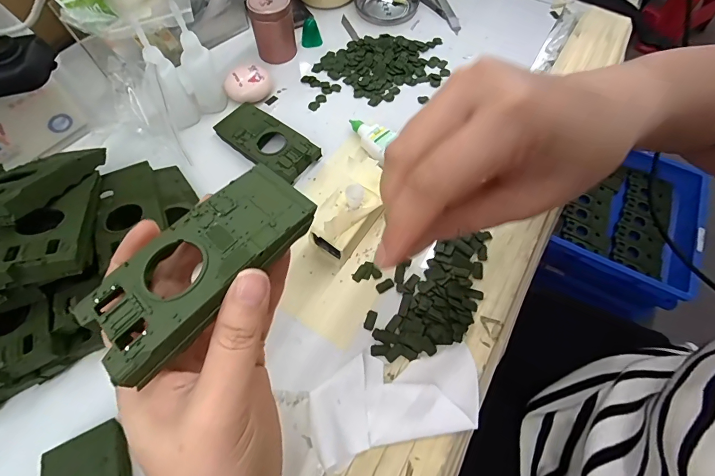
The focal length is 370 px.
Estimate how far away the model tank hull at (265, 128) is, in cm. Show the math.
Endpoints: (225, 116), (307, 168)
Physical span ≈ 9.2 cm
Span in pixels = sqrt((307 - 225)^2 + (168 - 116)^2) = 97 px
Distance = focal length * physical span / span in pixels = 370 * 9.2 / 97 = 35.1 cm
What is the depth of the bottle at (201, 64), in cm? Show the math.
Endpoints: (169, 1), (219, 112)
Physical span ≈ 11.6 cm
Span in pixels = sqrt((219 - 169)^2 + (112 - 1)^2) = 122 px
Distance = focal length * physical span / span in pixels = 370 * 11.6 / 122 = 35.2 cm
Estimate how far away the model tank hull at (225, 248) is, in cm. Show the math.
Endpoints: (104, 368), (301, 192)
Physical span ≈ 12.0 cm
Span in pixels = sqrt((301 - 104)^2 + (368 - 192)^2) = 264 px
Distance = focal length * physical span / span in pixels = 370 * 12.0 / 264 = 16.8 cm
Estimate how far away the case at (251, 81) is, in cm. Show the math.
Endpoints: (223, 83), (272, 83)
Physical span ≈ 5.2 cm
Span in pixels = 272 - 223 = 49 px
Distance = focal length * physical span / span in pixels = 370 * 5.2 / 49 = 39.3 cm
